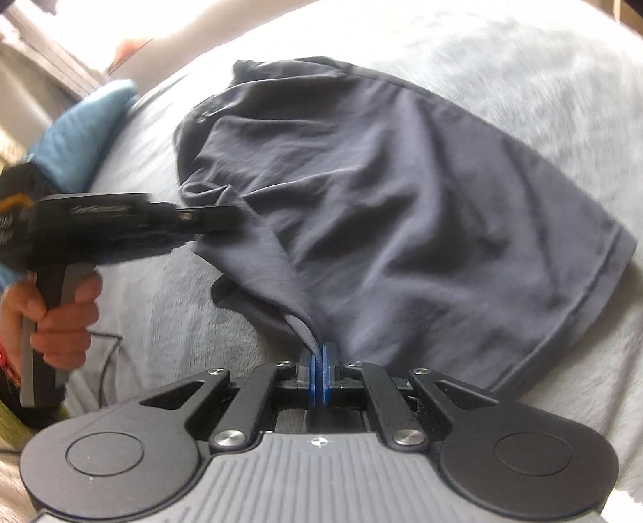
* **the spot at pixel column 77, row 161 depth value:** 49.6 centimeters
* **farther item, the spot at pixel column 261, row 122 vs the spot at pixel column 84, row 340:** the spot at pixel column 261, row 122
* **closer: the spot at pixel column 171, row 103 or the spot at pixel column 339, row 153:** the spot at pixel column 339, row 153
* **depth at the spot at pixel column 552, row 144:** 21.5 centimeters
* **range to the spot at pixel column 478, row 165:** 21.2 centimeters
